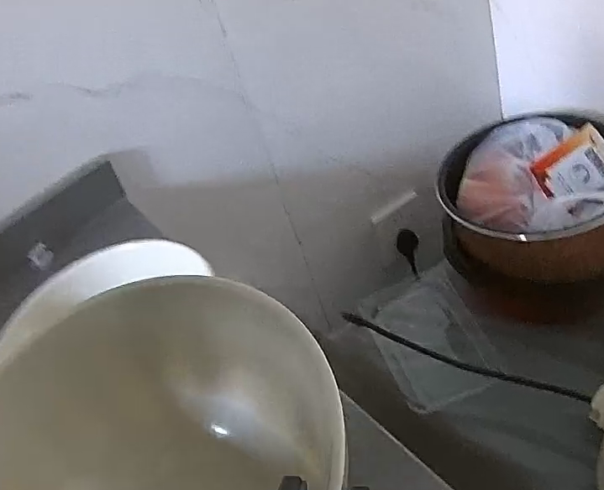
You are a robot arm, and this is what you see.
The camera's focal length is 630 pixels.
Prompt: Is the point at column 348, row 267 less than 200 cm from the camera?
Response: yes

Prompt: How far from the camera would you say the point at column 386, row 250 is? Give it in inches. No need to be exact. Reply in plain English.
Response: The point at column 386, row 250 lies at roughly 35 in from the camera.

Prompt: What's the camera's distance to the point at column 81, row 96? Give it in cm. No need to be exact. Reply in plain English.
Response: From the viewpoint of this photo, the point at column 81, row 96 is 55 cm away.

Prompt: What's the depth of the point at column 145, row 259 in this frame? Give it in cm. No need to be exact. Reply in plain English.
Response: Looking through the camera, the point at column 145, row 259 is about 39 cm away.

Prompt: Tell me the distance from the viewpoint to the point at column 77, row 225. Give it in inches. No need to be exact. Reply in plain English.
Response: The range from the camera to the point at column 77, row 225 is 23 in.

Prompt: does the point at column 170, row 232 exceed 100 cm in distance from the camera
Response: no

